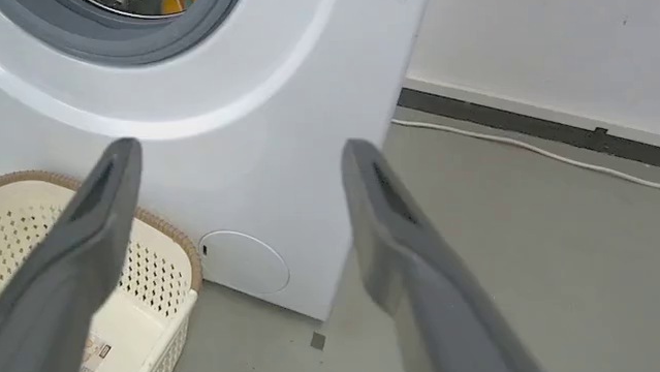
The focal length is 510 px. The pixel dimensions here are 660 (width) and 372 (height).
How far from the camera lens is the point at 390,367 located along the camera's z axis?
2.176 ft

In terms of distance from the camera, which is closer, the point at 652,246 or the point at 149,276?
the point at 149,276

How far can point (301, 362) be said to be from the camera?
0.644 meters

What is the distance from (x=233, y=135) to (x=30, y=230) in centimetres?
33.9

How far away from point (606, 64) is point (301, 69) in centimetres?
70.6

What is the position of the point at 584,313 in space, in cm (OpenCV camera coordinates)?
(33.5, 16.8, 77.4)

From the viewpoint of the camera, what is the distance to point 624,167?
3.320 feet

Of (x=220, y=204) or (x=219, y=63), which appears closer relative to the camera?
(x=219, y=63)

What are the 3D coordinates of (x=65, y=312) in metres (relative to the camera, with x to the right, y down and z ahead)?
(-0.037, 0.018, 0.068)

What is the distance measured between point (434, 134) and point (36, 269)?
97.4 cm

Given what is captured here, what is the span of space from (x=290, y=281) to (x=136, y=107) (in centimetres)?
26.7

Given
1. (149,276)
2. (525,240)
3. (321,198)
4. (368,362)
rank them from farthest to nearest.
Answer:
(525,240), (368,362), (149,276), (321,198)

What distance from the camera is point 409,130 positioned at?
100.8 cm

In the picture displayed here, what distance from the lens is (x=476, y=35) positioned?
3.053ft

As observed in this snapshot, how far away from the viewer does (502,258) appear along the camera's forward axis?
0.819 metres

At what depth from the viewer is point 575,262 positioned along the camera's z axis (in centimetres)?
83.7

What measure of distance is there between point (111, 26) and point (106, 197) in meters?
0.510

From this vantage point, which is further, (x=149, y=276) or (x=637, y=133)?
(x=637, y=133)

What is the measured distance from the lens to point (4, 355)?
59 millimetres

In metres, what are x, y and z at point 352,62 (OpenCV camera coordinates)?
(0.018, -0.097, 0.402)

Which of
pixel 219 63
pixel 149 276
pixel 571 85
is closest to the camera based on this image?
pixel 219 63

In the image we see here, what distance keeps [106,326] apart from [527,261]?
59.9cm

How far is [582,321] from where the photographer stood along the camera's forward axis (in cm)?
76.4
